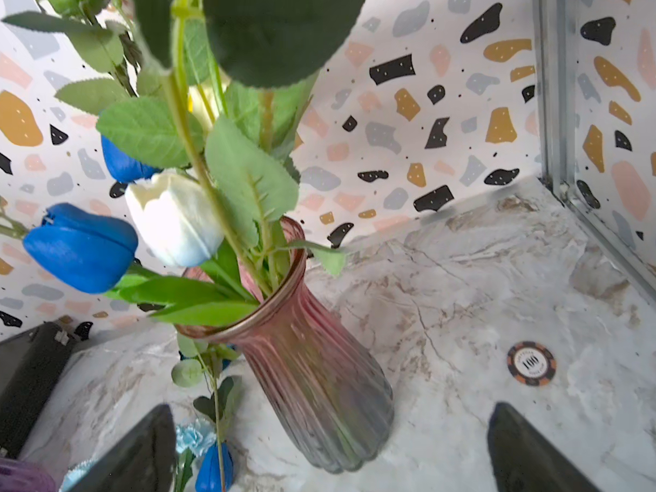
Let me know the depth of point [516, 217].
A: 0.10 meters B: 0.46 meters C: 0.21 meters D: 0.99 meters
B
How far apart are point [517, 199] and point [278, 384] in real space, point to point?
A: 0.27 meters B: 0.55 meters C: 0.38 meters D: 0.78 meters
C
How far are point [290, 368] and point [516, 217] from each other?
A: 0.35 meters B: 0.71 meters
A
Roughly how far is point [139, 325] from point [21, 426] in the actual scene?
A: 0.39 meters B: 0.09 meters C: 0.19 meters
C
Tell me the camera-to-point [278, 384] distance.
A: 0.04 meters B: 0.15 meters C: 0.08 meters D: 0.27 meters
D
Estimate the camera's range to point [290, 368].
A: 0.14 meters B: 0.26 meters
B
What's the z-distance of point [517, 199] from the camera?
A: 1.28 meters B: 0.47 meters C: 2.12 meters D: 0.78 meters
B
